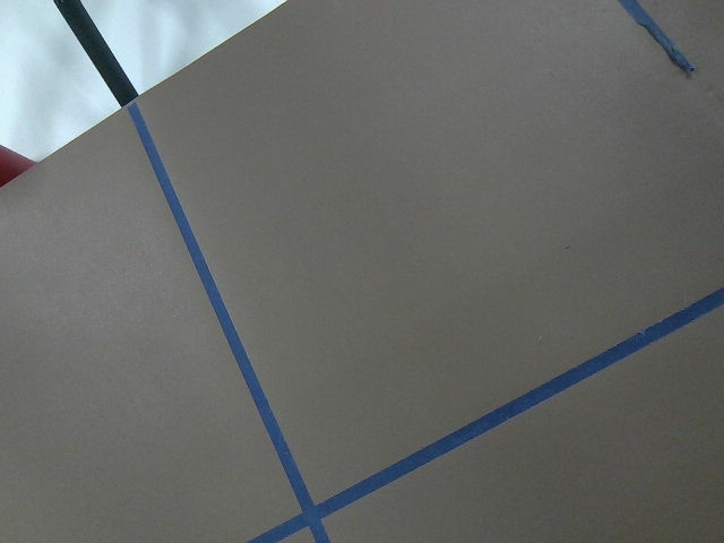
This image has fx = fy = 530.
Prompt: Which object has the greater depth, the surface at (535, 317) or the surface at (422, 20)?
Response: the surface at (422, 20)

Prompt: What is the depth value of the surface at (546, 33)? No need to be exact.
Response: ~415 mm

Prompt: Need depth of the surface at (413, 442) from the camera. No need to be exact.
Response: ~380 mm

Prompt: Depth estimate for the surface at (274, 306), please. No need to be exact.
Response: ~423 mm

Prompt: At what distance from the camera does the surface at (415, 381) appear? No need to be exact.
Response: ~388 mm

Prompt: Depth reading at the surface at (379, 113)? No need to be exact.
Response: ~434 mm

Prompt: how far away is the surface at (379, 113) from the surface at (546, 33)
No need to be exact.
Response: ~145 mm

